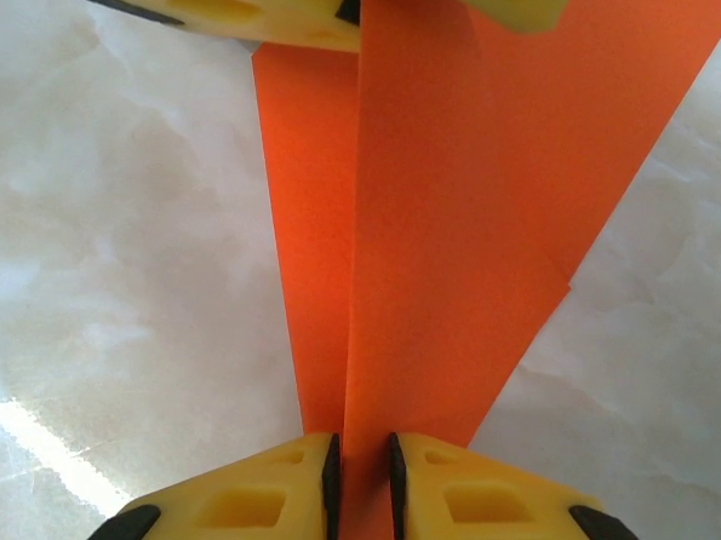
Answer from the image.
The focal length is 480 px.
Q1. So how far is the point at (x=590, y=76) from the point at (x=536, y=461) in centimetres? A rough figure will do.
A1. 10

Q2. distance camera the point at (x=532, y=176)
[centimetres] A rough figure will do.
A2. 12

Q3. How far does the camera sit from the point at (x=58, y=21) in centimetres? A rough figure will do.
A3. 13

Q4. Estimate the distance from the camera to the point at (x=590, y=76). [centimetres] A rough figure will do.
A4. 12

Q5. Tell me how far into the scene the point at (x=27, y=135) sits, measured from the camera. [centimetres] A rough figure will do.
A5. 12

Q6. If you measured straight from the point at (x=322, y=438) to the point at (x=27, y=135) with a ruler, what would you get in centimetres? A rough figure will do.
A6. 11

